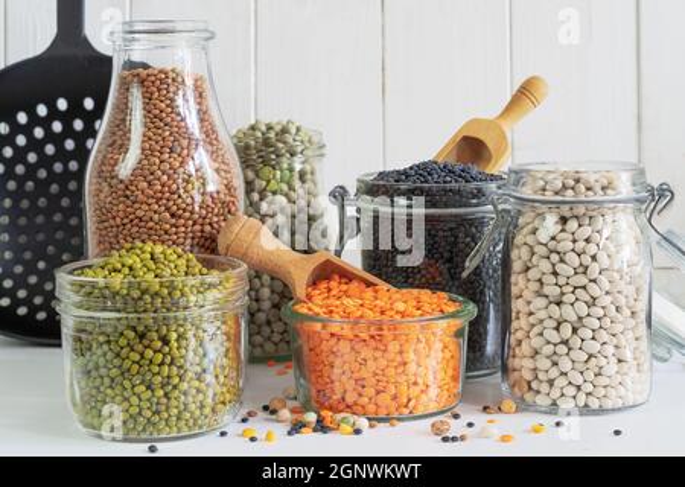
please estimate depth for the glass jar of green mung bean located at (x=152, y=344)
Report lengths in metres.
0.873 m
please estimate depth for the small glass jar of green lentil located at (x=279, y=212)
Report lengths in metres.
1.025 m
please estimate depth for the glass jar of black beluga lentil located at (x=433, y=241)
Report lengths in metres.
0.971 m
please estimate depth for the wooden scoop located at (x=282, y=256)
Report lengths in metres.
0.967 m
please estimate depth for the glass jar of red lentil located at (x=162, y=143)
Report lengths in metres.
0.965 m
Planning a pinch grasp: is the glass jar of green mung bean located at (x=152, y=344) narrower than the 0.08 m finger gap?
no
